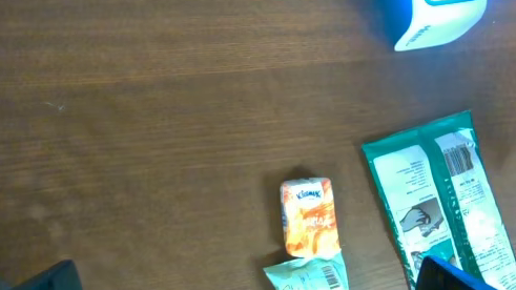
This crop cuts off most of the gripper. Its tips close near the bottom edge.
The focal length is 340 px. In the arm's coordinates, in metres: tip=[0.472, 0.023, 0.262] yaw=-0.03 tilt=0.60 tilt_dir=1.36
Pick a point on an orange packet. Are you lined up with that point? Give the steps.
Orange packet: at (307, 198)
Where the gripper would land if it went straight down: (218, 222)
Gap right in the image ≈ 0.089 m
Gap up in the image ≈ 0.026 m
Image right, in the arm's axes = (cos(yaw), sin(yaw)) = (cos(-0.03), sin(-0.03)) = (1.000, -0.030)
Image up, in the arm's axes = (-sin(yaw), cos(yaw)) = (0.030, 1.000)
Move = gap right × image right + gap up × image up = 0.089 × (1.000, -0.030) + 0.026 × (0.030, 1.000) = (0.090, 0.023) m
Target = tip + move = (0.472, 0.023) + (0.090, 0.023) = (0.562, 0.046) m
Length of the move = √(0.090² + 0.023²) = 0.093 m
Lined up (within 0.02 m)? 0.093 ≥ 0.02, so no
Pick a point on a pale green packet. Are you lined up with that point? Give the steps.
Pale green packet: at (309, 281)
Where the gripper would land if it went straight down: (218, 222)
Gap right in the image ≈ 0.090 m
Gap up in the image ≈ -0.055 m
Image right, in the arm's axes = (cos(yaw), sin(yaw)) = (cos(-0.03), sin(-0.03)) = (1.000, -0.030)
Image up, in the arm's axes = (-sin(yaw), cos(yaw)) = (0.030, 1.000)
Move = gap right × image right + gap up × image up = 0.090 × (1.000, -0.030) + (-0.055) × (0.030, 1.000) = (0.088, -0.058) m
Target = tip + move = (0.472, 0.023) + (0.088, -0.058) = (0.560, -0.035) m
Length of the move = √(0.088² + (-0.058)²) = 0.105 m
Lined up (within 0.02 m)? 0.105 ≥ 0.02, so no
